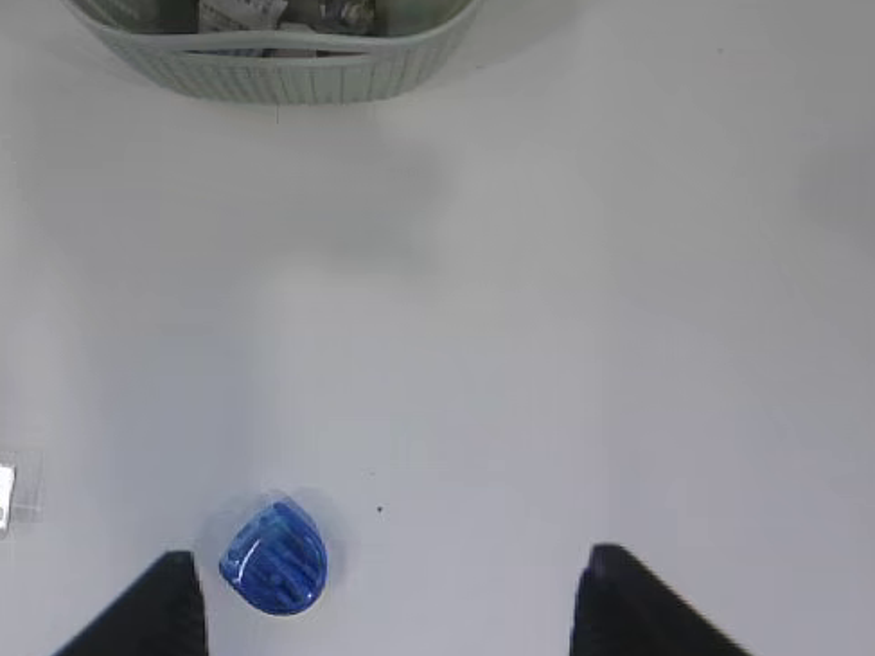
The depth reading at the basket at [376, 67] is 12 inches.
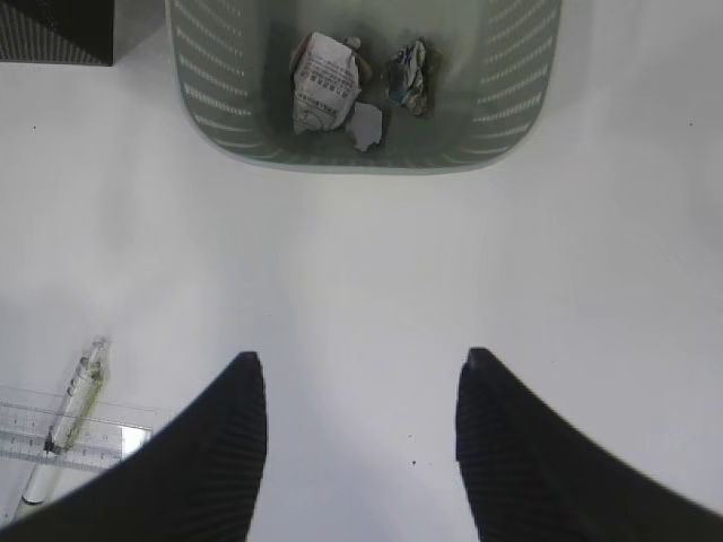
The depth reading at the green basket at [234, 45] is 11 inches.
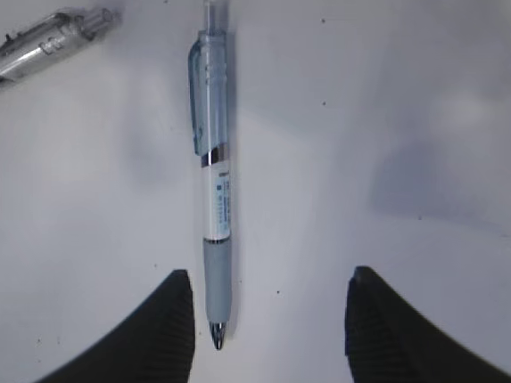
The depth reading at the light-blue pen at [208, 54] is 7 inches.
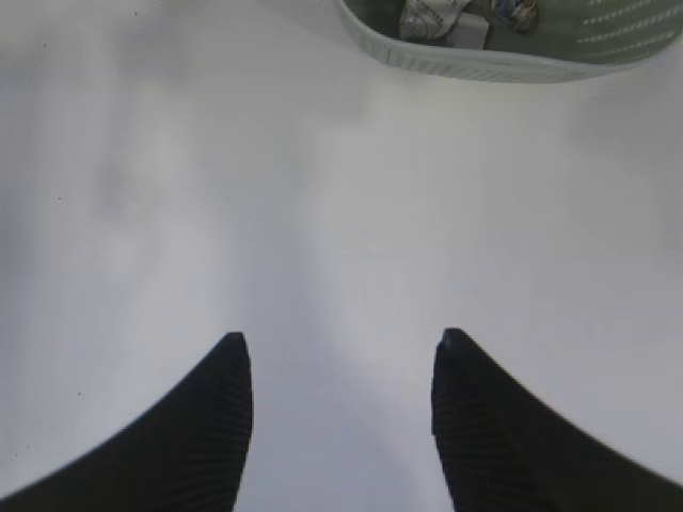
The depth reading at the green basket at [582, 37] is 11 inches.
